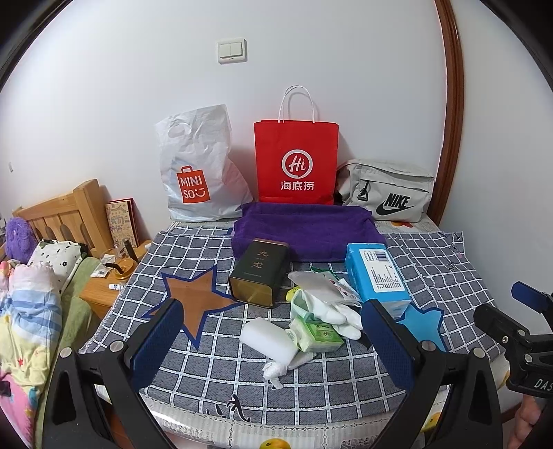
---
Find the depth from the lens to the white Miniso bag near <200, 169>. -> 484 mm.
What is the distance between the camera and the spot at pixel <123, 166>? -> 668 mm.
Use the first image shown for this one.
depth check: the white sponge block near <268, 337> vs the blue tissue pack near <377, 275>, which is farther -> The blue tissue pack.
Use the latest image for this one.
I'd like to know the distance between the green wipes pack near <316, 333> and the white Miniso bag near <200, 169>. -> 442 mm.
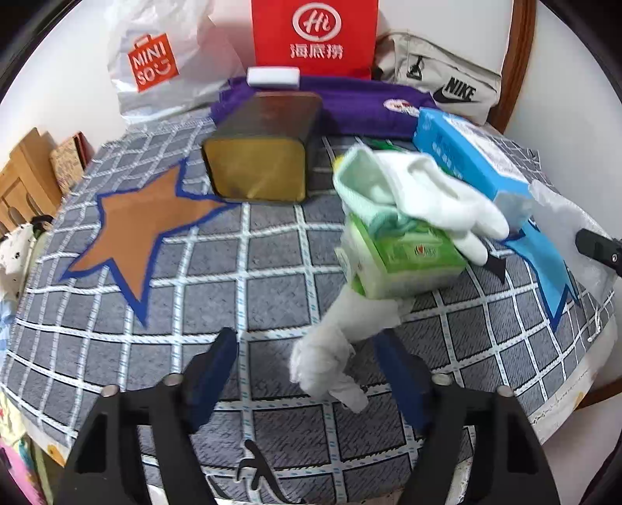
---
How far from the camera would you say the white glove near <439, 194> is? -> 118 mm.
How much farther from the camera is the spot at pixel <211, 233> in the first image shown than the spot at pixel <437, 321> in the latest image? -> 417 mm.
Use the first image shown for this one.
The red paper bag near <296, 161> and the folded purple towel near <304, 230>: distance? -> 191 mm.
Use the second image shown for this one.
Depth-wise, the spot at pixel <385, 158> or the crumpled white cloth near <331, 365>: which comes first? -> The crumpled white cloth near <331, 365>.
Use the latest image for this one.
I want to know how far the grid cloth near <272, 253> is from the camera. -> 161 mm.
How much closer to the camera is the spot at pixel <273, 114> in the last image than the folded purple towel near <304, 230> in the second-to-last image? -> 404 mm.
